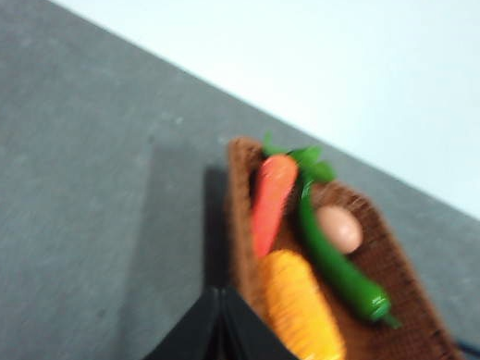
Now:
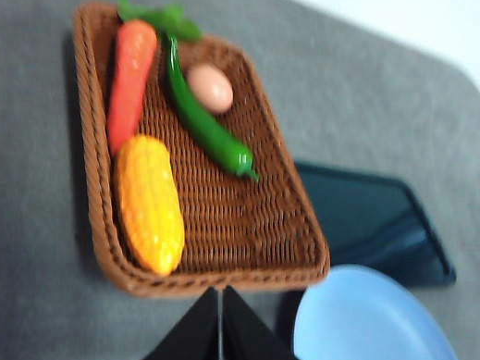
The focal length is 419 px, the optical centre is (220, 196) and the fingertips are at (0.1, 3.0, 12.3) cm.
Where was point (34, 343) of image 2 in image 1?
out of view
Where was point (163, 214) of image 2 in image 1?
[321, 325]
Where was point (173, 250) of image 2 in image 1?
out of view
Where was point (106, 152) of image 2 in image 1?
[253, 256]
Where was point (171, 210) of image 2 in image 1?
[328, 324]
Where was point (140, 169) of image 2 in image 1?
[289, 278]
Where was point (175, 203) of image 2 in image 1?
[326, 319]
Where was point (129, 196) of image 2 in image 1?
[281, 301]
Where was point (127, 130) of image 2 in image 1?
[265, 246]
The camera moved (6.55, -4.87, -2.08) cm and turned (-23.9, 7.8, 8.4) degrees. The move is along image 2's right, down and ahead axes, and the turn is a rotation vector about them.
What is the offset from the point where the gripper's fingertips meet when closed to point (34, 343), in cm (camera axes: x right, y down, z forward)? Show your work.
Same point in image 1: out of view, so can't triangulate
Estimated depth ≈ 27.3 cm
Right of the camera = (x - centre x) × depth / focal length = (34 - 220) × 27.3 / 419 = -12.1 cm
Down from the camera = (y - centre y) × depth / focal length = (343 - 196) × 27.3 / 419 = 9.6 cm
From the fingertips = (right, down, depth) - fingertips = (-12.1, 9.6, 27.3) - (0.1, 3.0, 12.3) = (-12.2, 6.6, 15.0) cm
Between the fingers? no
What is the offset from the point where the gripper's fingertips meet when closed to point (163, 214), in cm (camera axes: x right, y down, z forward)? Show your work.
Same point in image 1: (321, 325)
Lens distortion: small
Without the rotation = (321, 325) rotated by (23.9, -7.8, -8.4) degrees = (264, 134)
Shift in x = 264 - 163 = 101 px
Pixels from centre = 264 - 220 = 44 px
Depth = (focal length × move right - pixels from centre × move ahead) / shift = (419 × 6.55 - 44 × (-2.08)) / 101 = (2744.45 - (-91.52)) / 101 = 2835.97 / 101 = 28.1 cm
Right of the camera = (x - centre x) × depth / focal length = (163 - 220) × 28.1 / 419 = -3.8 cm
Down from the camera = (y - centre y) × depth / focal length = (214 - 196) × 28.1 / 419 = 1.2 cm
From the fingertips = (right, down, depth) - fingertips = (-3.8, 1.2, 28.1) - (0.1, 3.0, 12.3) = (-3.9, -1.8, 15.8) cm
Between the fingers? no
